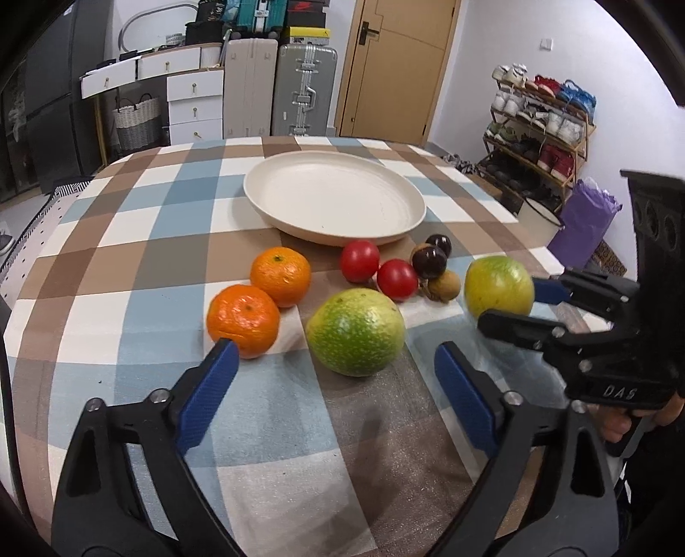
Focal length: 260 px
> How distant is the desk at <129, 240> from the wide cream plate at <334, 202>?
Somewhere around 25.3 cm.
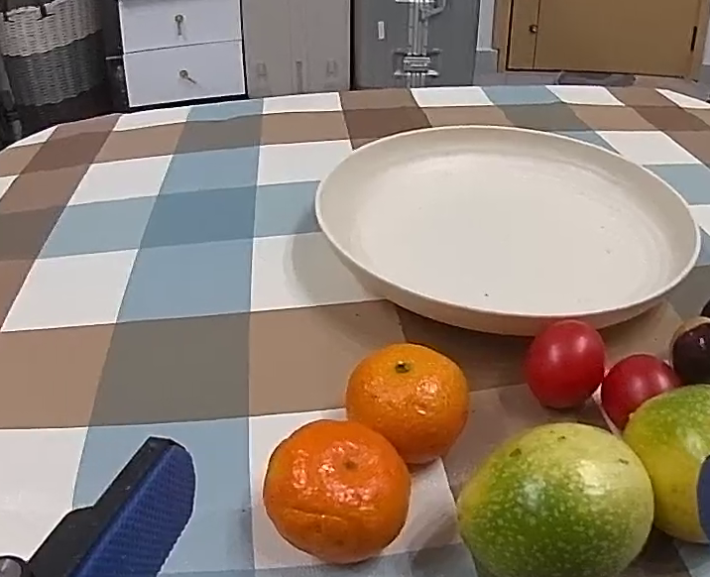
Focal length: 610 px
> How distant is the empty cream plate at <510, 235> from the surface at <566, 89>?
Somewhere around 33.2 cm.
